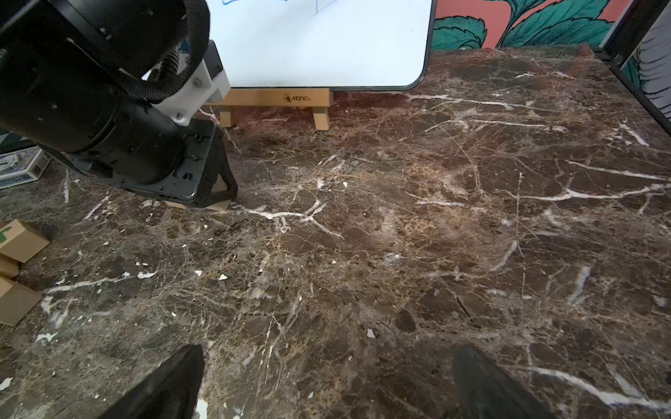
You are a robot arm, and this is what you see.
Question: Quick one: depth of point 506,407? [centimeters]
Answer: roughly 6.7 centimeters

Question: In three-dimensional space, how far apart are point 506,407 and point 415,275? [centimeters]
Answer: roughly 16.7 centimeters

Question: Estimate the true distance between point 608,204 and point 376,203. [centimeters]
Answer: roughly 22.3 centimeters

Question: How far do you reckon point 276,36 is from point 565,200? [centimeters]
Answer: roughly 36.8 centimeters

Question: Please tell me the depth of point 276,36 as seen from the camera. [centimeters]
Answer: roughly 31.7 centimeters

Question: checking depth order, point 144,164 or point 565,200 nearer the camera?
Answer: point 144,164

